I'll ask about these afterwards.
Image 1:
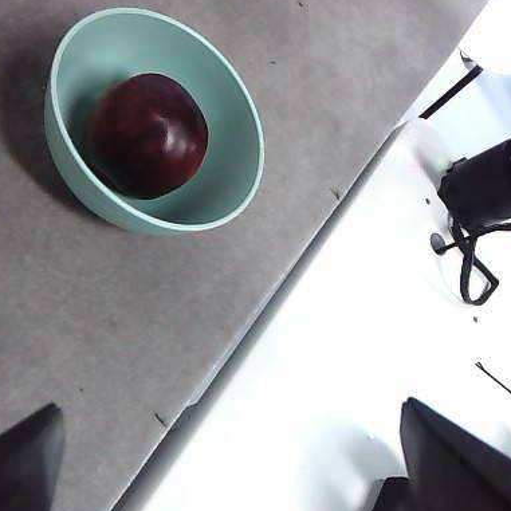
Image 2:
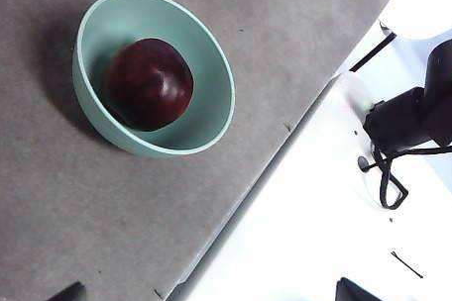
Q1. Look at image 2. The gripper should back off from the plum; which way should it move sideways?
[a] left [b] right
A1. b

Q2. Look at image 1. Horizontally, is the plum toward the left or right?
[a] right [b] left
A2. b

